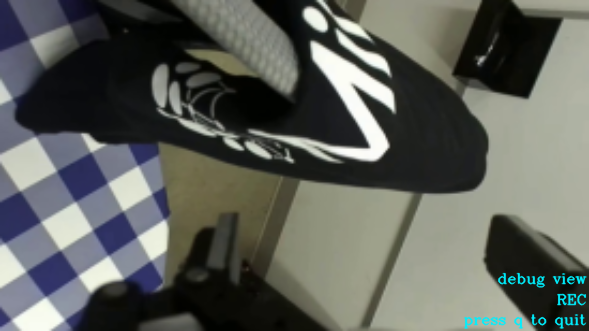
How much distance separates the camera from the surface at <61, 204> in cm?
about 48.7 cm
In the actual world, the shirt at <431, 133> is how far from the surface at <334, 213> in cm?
about 122.5 cm
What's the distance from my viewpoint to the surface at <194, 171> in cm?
about 139.2 cm
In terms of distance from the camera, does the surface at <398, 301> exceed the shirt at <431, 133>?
yes
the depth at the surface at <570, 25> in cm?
about 106.7 cm
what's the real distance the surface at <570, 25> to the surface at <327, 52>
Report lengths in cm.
about 111.2 cm
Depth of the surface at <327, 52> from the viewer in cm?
about 18.0 cm
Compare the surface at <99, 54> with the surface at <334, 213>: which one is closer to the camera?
the surface at <99, 54>
